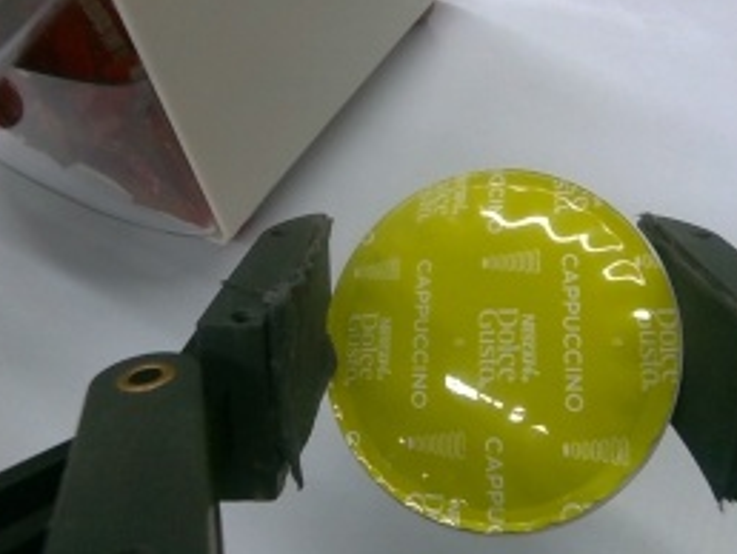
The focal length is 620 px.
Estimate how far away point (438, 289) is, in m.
0.09
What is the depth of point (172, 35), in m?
0.13
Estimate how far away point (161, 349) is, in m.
0.18
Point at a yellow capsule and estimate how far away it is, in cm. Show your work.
Position in the image: (507, 326)
Opposite edges: (342, 357), (682, 344)
Size in pixels = sqrt((682 - 342)^2 + (357 - 344)^2) = 340 px
Actual size ≈ 4.7 cm
Distance = focal length * actual size / size in pixels = 620 * 4.7 / 340 = 8.6 cm
